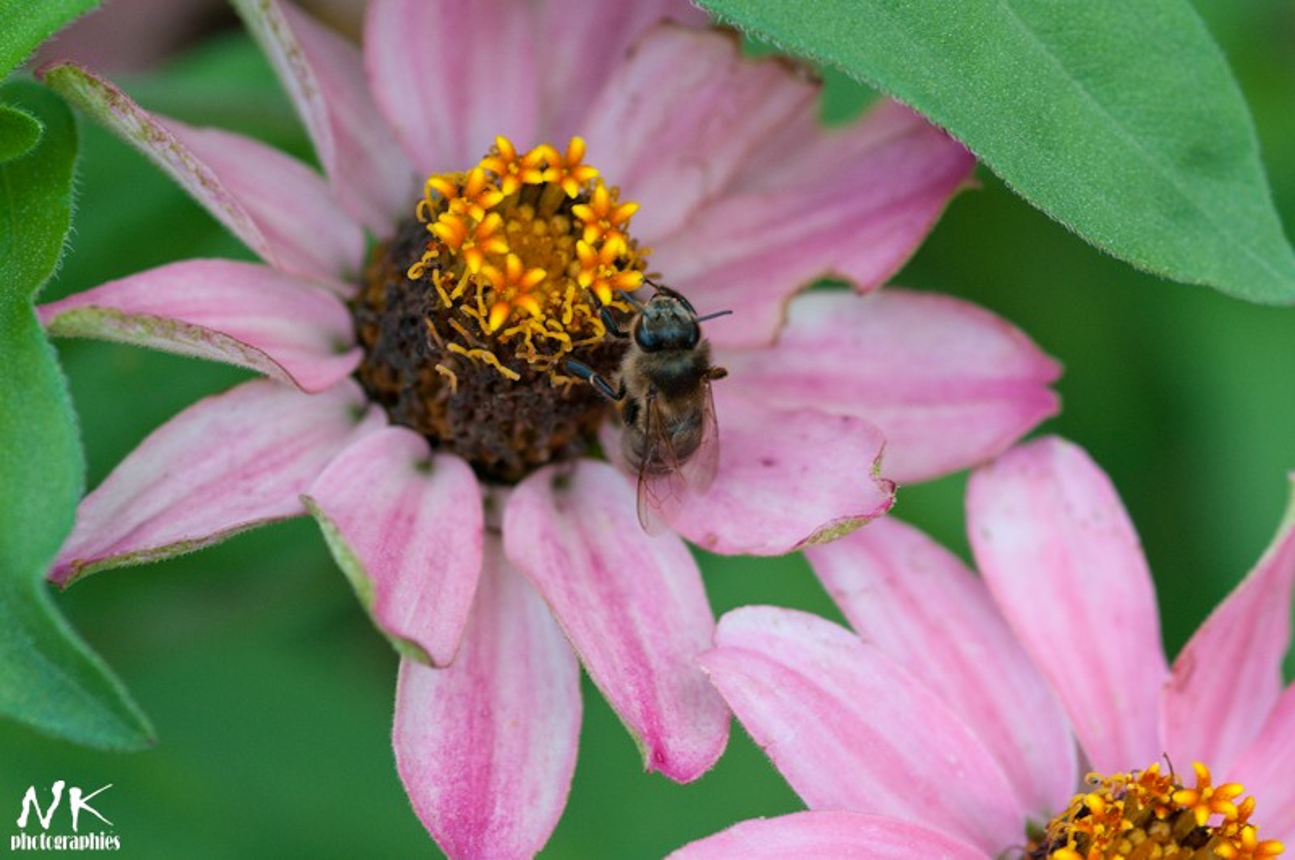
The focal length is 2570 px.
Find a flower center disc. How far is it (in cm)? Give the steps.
Location: (501, 310)
Edge pixels: (452, 452), (552, 148)
Apparent size = √((552 - 452)² + (452 - 148)²) = 320 px
Real size ≈ 1.8 cm
Depth = focal length · real size / apparent size = 2570 · 1.8 / 320 = 14.5 cm
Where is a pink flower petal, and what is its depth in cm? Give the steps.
Location: (1074, 593)
Edge pixels: (1019, 447), (1142, 765)
Apparent size = √((1142 - 1019)² + (765 - 447)²) = 341 px
Real size ≈ 1.9 cm
Depth = focal length · real size / apparent size = 2570 · 1.9 / 341 = 14.3 cm
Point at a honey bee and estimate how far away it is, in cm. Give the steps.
Location: (664, 400)
Edge pixels: (654, 284), (664, 527)
Apparent size = √((664 - 654)² + (527 - 284)²) = 243 px
Real size ≈ 1.3 cm
Depth = focal length · real size / apparent size = 2570 · 1.3 / 243 = 13.7 cm
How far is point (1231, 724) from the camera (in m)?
0.147
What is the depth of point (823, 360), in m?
0.149
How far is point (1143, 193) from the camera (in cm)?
13.2
